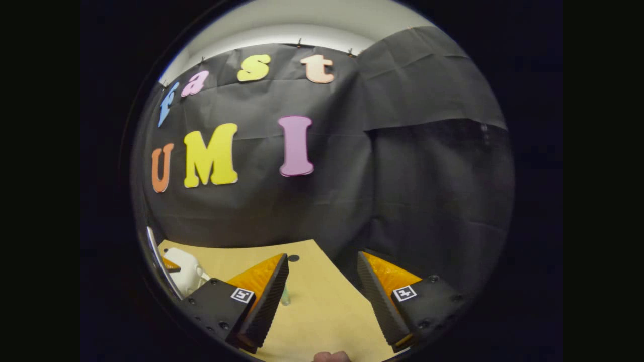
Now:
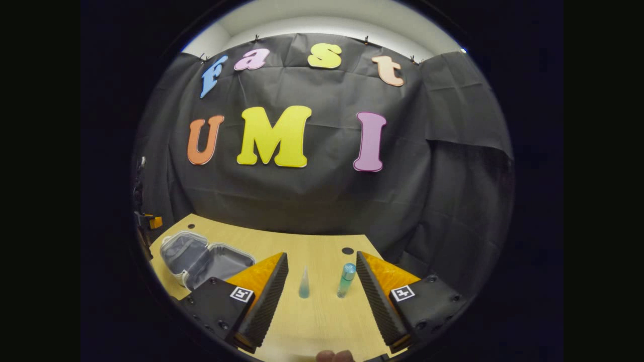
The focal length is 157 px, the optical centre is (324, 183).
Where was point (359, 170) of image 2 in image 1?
[288, 175]
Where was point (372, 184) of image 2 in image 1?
[308, 188]
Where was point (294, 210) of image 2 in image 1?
[239, 224]
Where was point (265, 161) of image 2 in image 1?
[205, 181]
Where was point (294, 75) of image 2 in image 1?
[225, 93]
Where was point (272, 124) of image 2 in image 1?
[206, 145]
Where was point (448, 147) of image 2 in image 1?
[391, 133]
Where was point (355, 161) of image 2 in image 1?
[281, 168]
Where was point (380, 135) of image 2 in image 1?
[305, 137]
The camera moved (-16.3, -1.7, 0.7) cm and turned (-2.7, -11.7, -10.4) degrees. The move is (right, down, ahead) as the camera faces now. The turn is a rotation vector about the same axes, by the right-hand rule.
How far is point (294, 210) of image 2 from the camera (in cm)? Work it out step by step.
Same point in image 1: (239, 224)
Lens distortion: too large to triangulate
Estimated depth ≈ 76.2 cm
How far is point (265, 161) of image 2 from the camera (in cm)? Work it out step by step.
Same point in image 1: (205, 181)
Lens distortion: too large to triangulate
Estimated depth ≈ 72.6 cm
